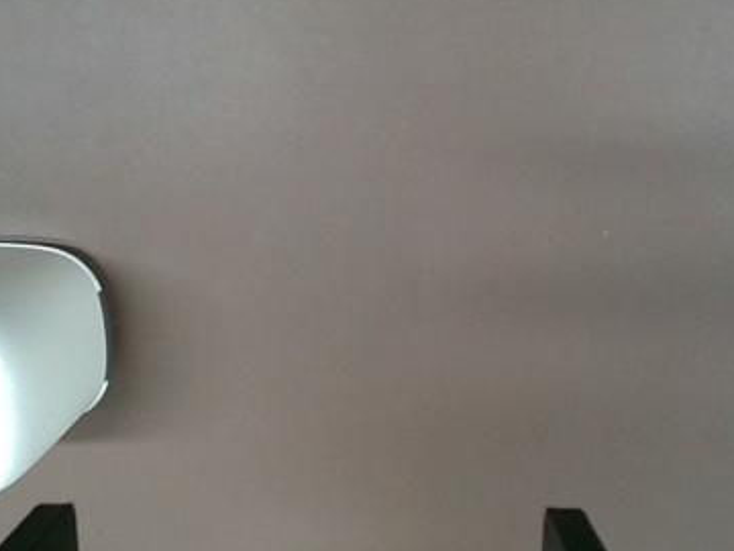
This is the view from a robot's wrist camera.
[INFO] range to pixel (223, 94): 560 mm.
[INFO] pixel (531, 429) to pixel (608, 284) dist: 126 mm.
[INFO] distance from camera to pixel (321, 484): 625 mm.
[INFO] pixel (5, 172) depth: 575 mm.
